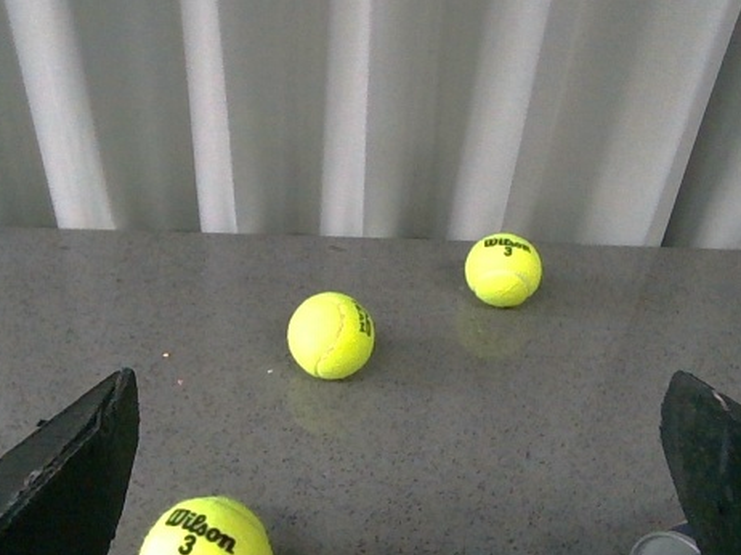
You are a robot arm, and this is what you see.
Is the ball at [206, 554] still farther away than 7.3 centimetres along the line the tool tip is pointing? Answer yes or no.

yes

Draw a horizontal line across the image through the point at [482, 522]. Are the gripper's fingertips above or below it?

above

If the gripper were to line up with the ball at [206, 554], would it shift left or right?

left

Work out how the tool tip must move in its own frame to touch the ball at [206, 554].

left: 7.2 centimetres / down: 20.9 centimetres / forward: 12.1 centimetres

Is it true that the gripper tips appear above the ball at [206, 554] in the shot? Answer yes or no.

yes

